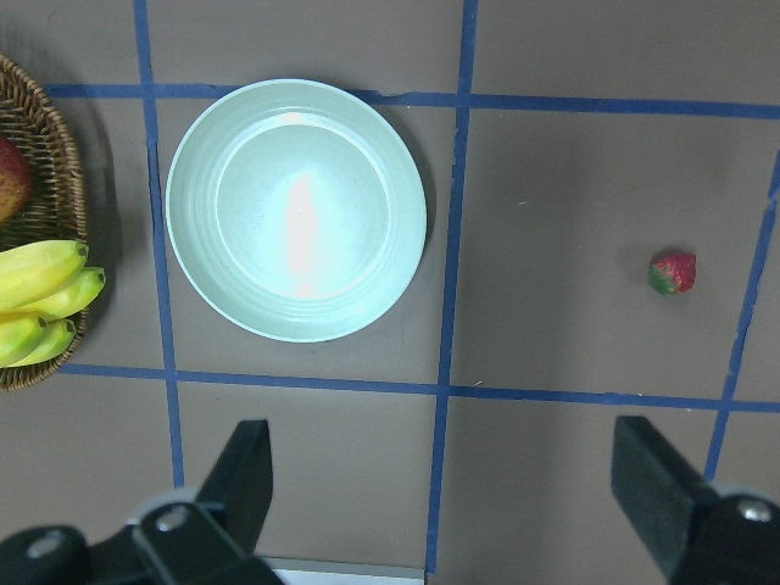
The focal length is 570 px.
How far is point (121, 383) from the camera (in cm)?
50.3
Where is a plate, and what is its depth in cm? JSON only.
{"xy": [296, 198], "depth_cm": 44.1}
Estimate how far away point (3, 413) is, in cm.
51.8
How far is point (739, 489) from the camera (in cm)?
50.4
